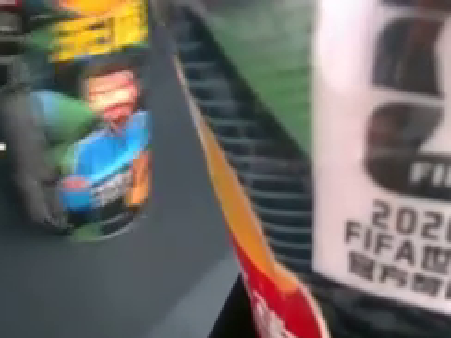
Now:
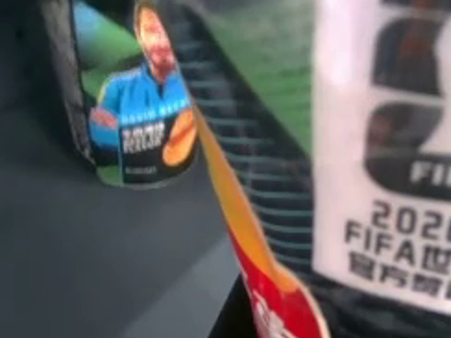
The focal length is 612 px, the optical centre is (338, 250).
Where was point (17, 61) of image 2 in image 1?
out of view
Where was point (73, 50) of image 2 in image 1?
[36, 131]
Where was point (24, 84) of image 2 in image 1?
out of view
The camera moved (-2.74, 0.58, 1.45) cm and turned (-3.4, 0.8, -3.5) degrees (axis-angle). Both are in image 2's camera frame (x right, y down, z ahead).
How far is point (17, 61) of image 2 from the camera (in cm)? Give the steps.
Match in image 1: out of view, so can't triangulate
Estimated depth ~ 32.5 cm
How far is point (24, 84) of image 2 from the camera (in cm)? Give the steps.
Match in image 1: out of view, so can't triangulate
Estimated depth ~ 33.6 cm
